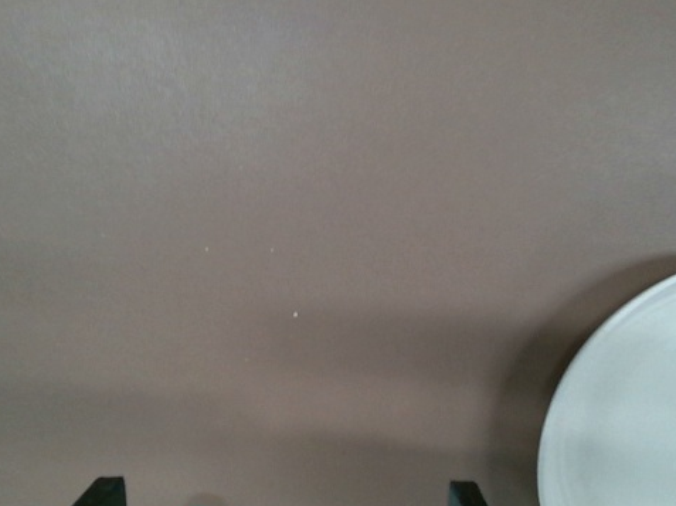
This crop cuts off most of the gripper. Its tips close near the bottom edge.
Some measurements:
What is the Euclidean distance from the gripper fingertips to the plate near 659,444, in inches?
=> Around 8.2 inches.
